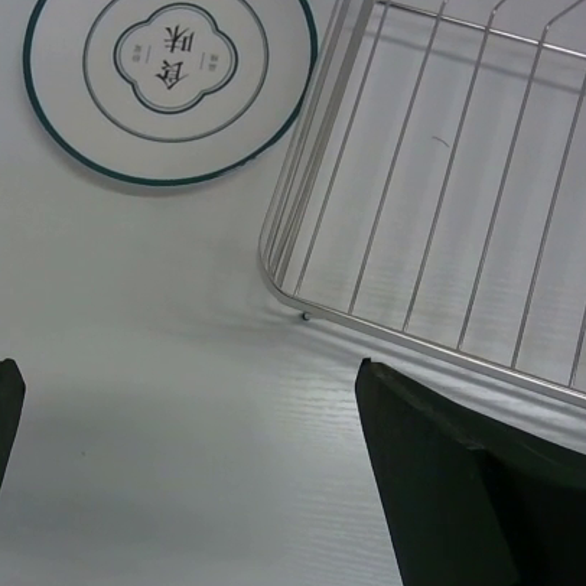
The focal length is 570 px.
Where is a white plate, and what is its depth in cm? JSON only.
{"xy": [169, 65], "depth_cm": 35.7}
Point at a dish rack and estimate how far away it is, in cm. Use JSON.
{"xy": [468, 214], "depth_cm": 33.3}
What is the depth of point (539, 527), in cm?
6.9
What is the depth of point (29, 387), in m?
0.322
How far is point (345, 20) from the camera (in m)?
0.362
